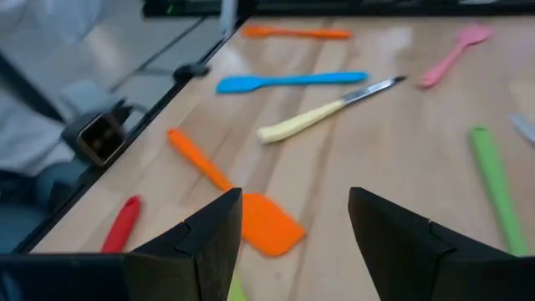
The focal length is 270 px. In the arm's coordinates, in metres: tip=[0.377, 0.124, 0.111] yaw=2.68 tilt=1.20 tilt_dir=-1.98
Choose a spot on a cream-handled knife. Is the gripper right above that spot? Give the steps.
Cream-handled knife: at (273, 133)
Spot straight below the gripper: (305, 299)
Offset right in the image ~ -0.018 m
Offset up in the image ~ 0.158 m
Image right, in the arm's axes = (cos(yaw), sin(yaw)) = (cos(2.68), sin(2.68)) = (-0.895, 0.445)
Image up, in the arm's axes = (-sin(yaw), cos(yaw)) = (-0.445, -0.895)
Move = offset right * image right + offset up * image up = -0.018 * (-0.895, 0.445) + 0.158 * (-0.445, -0.895) = (-0.054, -0.149) m
Goal = tip + move = (0.377, 0.124) + (-0.054, -0.149) = (0.323, -0.025) m
Length of the move = sqrt((-0.054)**2 + (-0.149)**2) = 0.158 m
Lined up (within 0.02 m)? 0.158 >= 0.02, so no
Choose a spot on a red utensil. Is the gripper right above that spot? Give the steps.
Red utensil: at (129, 213)
Spot straight below the gripper: (305, 299)
Offset right in the image ~ -0.151 m
Offset up in the image ~ 0.073 m
Image right, in the arm's axes = (cos(yaw), sin(yaw)) = (cos(2.68), sin(2.68)) = (-0.895, 0.445)
Image up, in the arm's axes = (-sin(yaw), cos(yaw)) = (-0.445, -0.895)
Move = offset right * image right + offset up * image up = -0.151 * (-0.895, 0.445) + 0.073 * (-0.445, -0.895) = (0.103, -0.133) m
Goal = tip + move = (0.377, 0.124) + (0.103, -0.133) = (0.480, -0.009) m
Length of the move = sqrt(0.103**2 + (-0.133)**2) = 0.168 m
Lined up (within 0.02 m)? 0.168 >= 0.02, so no
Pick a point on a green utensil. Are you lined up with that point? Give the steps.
Green utensil: at (486, 150)
Spot straight below the gripper: (305, 299)
Offset right in the image ~ 0.176 m
Offset up in the image ~ 0.115 m
Image right, in the arm's axes = (cos(yaw), sin(yaw)) = (cos(2.68), sin(2.68)) = (-0.895, 0.445)
Image up, in the arm's axes = (-sin(yaw), cos(yaw)) = (-0.445, -0.895)
Move = offset right * image right + offset up * image up = 0.176 * (-0.895, 0.445) + 0.115 * (-0.445, -0.895) = (-0.209, -0.025) m
Goal = tip + move = (0.377, 0.124) + (-0.209, -0.025) = (0.168, 0.099) m
Length of the move = sqrt((-0.209)**2 + (-0.025)**2) = 0.210 m
Lined up (within 0.02 m)? 0.210 >= 0.02, so no
